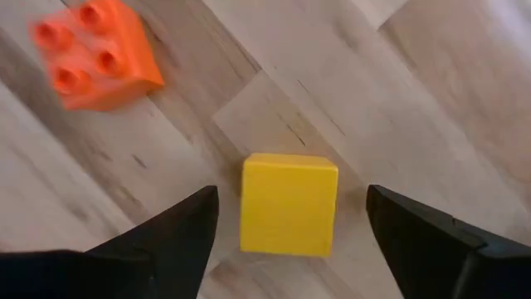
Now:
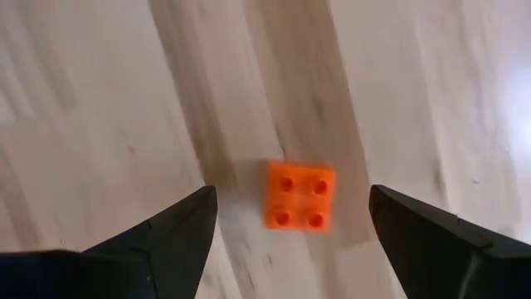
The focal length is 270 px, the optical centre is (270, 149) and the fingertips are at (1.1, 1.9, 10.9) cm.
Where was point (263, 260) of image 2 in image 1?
[133, 166]
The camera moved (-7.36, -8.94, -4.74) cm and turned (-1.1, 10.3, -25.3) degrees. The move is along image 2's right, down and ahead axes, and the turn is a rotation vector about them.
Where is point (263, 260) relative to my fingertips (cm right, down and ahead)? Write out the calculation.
Match in image 1: (133, 166)
Lens distortion: small
Without the rotation = (133, 166) rotated by (1.1, -10.3, 25.3) degrees = (74, 84)
Parallax in x = 74 - 263 = -189 px
Pixels from centre = 74 - 270 = -196 px
Depth = (focal length * move right - pixels from centre * move ahead) / parallax = (270 * (-7.36) - (-196) * (-4.74)) / (-189) = (-1987.2 - 929.04) / (-189) = -2916.24 / (-189) = 15.4 cm
Right of the camera = (x - centre x) * depth / focal length = (263 - 270) * 15.4 / 270 = -0.4 cm
Down from the camera = (y - centre y) * depth / focal length = (260 - 149) * 15.4 / 270 = 6.3 cm
From the fingertips = (right, down, depth) - fingertips = (-0.4, 6.3, 15.4) - (1.1, 1.9, 10.9) = (-1.5, 4.4, 4.5) cm
Between the fingers? no
